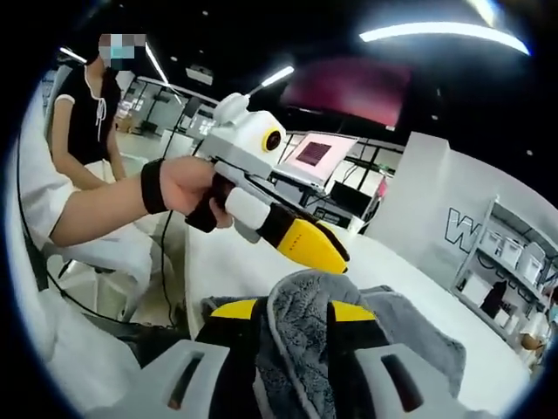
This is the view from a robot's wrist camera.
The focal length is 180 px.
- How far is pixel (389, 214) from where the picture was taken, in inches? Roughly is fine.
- 100 inches
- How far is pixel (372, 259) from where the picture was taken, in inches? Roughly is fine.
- 23 inches
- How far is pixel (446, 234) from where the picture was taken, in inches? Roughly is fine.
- 74 inches
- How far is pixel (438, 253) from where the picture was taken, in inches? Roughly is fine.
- 75 inches
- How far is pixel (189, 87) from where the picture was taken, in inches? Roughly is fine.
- 171 inches
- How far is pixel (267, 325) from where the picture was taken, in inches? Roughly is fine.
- 5 inches
